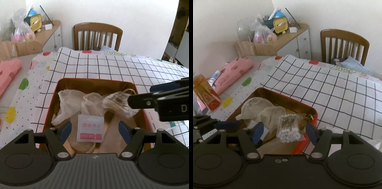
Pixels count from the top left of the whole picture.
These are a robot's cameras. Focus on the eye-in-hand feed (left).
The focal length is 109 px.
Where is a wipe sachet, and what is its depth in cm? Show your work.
Pixel: (90, 128)
Endpoints: (89, 142), (91, 115)
Size in the image = √((91 − 89)² + (142 − 115)²) = 27 px
Actual size ≈ 4.8 cm
Distance = focal length × actual size ÷ size in the image = 109 × 4.8 ÷ 27 = 19.4 cm
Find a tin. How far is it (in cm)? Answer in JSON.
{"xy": [96, 81], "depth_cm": 25.2}
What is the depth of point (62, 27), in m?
0.884
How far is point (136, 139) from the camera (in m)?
0.081
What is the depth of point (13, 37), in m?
0.395
